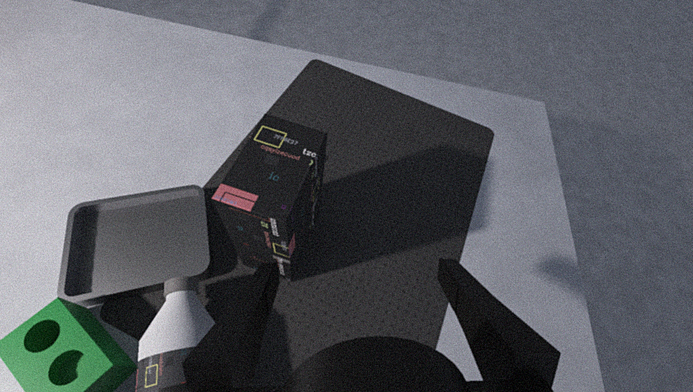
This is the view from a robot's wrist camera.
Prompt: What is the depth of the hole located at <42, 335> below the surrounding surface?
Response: 35 millimeters.

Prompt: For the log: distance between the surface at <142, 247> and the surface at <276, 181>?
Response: 212 millimeters.

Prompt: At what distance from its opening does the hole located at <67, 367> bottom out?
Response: 13 millimeters.

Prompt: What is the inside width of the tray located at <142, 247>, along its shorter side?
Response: 100 millimeters.

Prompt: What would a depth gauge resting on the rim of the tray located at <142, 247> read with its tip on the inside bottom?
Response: 16 millimeters.

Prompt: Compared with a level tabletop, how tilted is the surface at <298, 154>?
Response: 0 degrees.

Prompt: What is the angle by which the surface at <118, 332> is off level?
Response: 2 degrees.

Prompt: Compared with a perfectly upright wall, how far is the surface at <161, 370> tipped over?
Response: 81 degrees.

